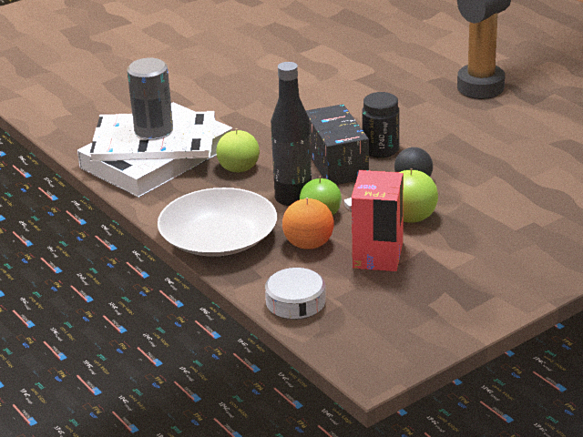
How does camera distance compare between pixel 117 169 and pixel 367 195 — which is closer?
pixel 367 195

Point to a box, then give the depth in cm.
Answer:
(377, 220), 191.8 cm

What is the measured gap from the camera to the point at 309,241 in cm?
198.4

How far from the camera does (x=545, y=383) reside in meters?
3.095

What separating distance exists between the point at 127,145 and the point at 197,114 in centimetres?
14.7

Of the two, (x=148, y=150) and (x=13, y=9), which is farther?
(x=13, y=9)

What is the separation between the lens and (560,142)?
7.414ft

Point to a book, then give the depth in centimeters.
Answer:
[131,147], 220.6 centimeters

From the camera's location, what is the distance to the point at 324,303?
6.200 feet

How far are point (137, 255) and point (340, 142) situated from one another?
156.9cm

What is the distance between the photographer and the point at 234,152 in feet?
7.141

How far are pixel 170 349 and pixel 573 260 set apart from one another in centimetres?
149.7

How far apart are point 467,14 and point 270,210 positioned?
55.6 cm

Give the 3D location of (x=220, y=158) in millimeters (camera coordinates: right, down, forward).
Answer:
(-115, -98, 2193)

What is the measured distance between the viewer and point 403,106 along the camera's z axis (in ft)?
7.838

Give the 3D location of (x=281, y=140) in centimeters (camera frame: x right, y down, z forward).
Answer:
(-1.5, -12.0, 206.3)

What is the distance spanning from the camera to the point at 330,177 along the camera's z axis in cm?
216.2

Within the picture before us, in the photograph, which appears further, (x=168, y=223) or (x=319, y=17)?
(x=319, y=17)

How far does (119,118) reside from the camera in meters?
2.291
